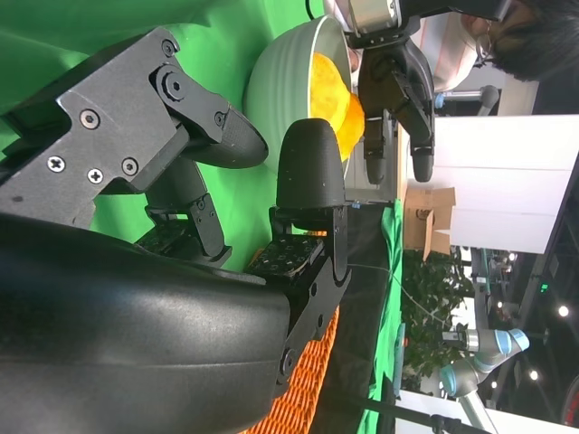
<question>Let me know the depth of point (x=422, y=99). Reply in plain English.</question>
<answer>The estimated depth of point (x=422, y=99) from the camera is 0.41 m.</answer>
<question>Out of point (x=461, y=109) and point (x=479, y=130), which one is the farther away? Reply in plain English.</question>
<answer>Of point (x=461, y=109) and point (x=479, y=130), the one with the larger depth is point (x=461, y=109).</answer>
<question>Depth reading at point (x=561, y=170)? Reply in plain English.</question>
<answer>The estimated depth of point (x=561, y=170) from the camera is 2.06 m.</answer>
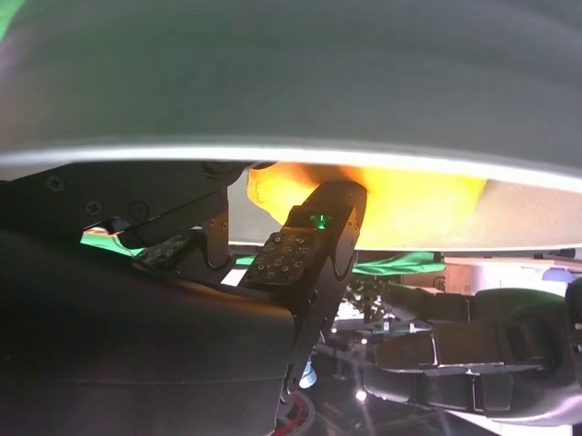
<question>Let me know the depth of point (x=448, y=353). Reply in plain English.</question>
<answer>The estimated depth of point (x=448, y=353) from the camera is 0.20 m.</answer>
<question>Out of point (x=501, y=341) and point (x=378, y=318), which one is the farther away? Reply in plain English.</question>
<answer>Of point (x=501, y=341) and point (x=378, y=318), the one with the larger depth is point (x=378, y=318).</answer>
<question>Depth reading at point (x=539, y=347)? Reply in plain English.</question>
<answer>The estimated depth of point (x=539, y=347) from the camera is 0.19 m.</answer>
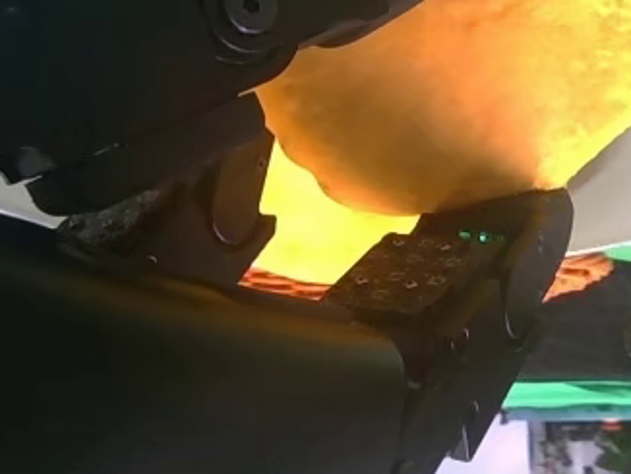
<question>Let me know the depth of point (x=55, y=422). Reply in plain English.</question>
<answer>The estimated depth of point (x=55, y=422) from the camera is 0.06 m.</answer>
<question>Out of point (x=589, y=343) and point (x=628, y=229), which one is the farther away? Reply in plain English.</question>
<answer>Of point (x=589, y=343) and point (x=628, y=229), the one with the larger depth is point (x=589, y=343).</answer>
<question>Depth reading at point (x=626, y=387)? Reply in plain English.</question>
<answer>The estimated depth of point (x=626, y=387) from the camera is 0.95 m.</answer>
